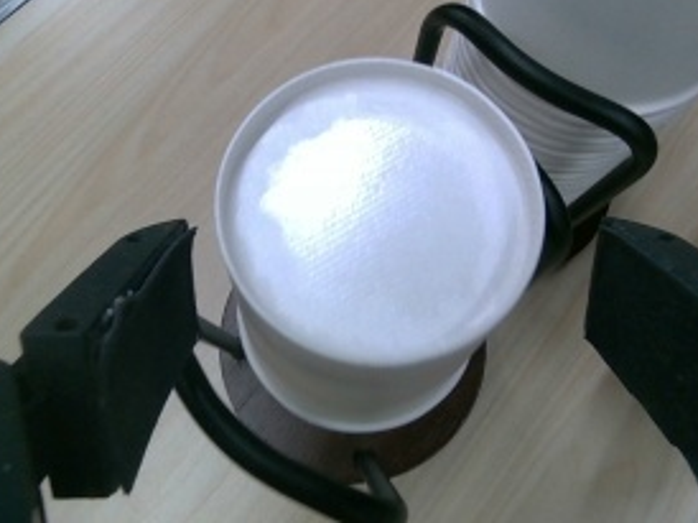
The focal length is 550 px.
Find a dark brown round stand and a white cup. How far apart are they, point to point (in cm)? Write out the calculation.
Dark brown round stand: at (322, 447), depth ≈ 20.7 cm
White cup: at (380, 202), depth ≈ 9.9 cm
Offset across the image ≈ 9.1 cm
Depth offset = 20.7 − 9.9 = 10.8 cm
Total distance = √(offset across the image² + depth offset²) = √(9.1² + 10.8²) = 14.1 cm
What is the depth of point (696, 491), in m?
0.214
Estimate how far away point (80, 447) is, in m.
0.067
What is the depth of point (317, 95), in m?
0.105
